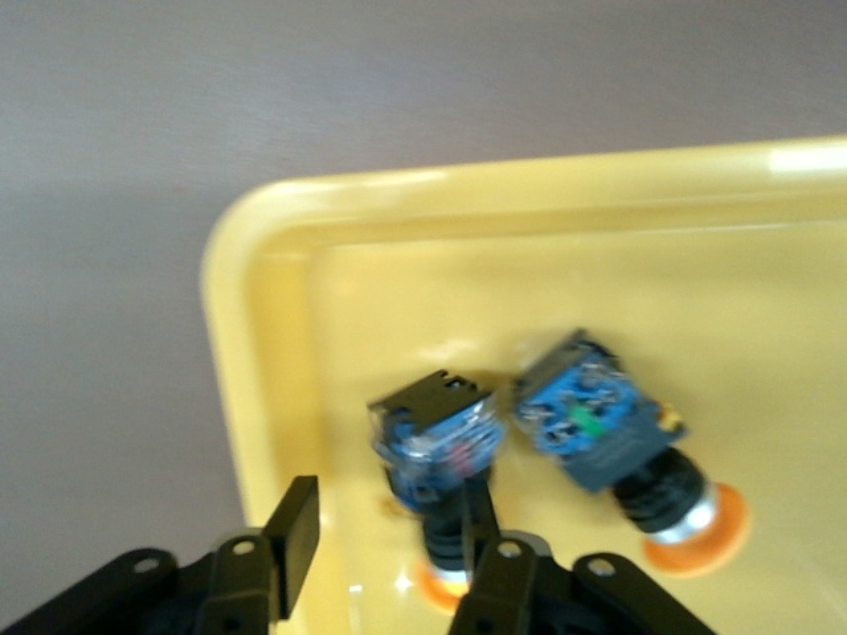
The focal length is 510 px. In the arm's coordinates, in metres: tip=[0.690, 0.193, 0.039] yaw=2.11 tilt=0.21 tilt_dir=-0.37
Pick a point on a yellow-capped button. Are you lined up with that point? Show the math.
Yellow-capped button: at (437, 438)
Spot straight below the gripper: (397, 494)
Gap right in the image ≈ 0.014 m
Gap up in the image ≈ 0.023 m
Image right, in the arm's axes = (cos(yaw), sin(yaw)) = (cos(2.11), sin(2.11)) = (-0.513, 0.858)
Image up, in the arm's axes = (-sin(yaw), cos(yaw)) = (-0.858, -0.513)
Move = gap right × image right + gap up × image up = 0.014 × (-0.513, 0.858) + 0.023 × (-0.858, -0.513) = (-0.027, 0.000) m
Target = tip + move = (0.690, 0.193) + (-0.027, 0.000) = (0.663, 0.193) m
Distance to move = √((-0.027)² + 0.000²) = 0.027 m
Lined up (within 0.02 m)? 0.027 ≥ 0.02, so no
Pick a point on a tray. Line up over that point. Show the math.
Tray: at (596, 278)
Spot straight below the gripper: (397, 494)
Gap right in the image ≈ 0.064 m
Gap up in the image ≈ 0.068 m
Image right, in the arm's axes = (cos(yaw), sin(yaw)) = (cos(2.11), sin(2.11)) = (-0.513, 0.858)
Image up, in the arm's axes = (-sin(yaw), cos(yaw)) = (-0.858, -0.513)
Move = gap right × image right + gap up × image up = 0.064 × (-0.513, 0.858) + 0.068 × (-0.858, -0.513) = (-0.091, 0.020) m
Target = tip + move = (0.690, 0.193) + (-0.091, 0.020) = (0.599, 0.213) m
Distance to move = √((-0.091)² + 0.020²) = 0.093 m
Lined up before moving (within 0.02 m)? 0.093 ≥ 0.02, so no
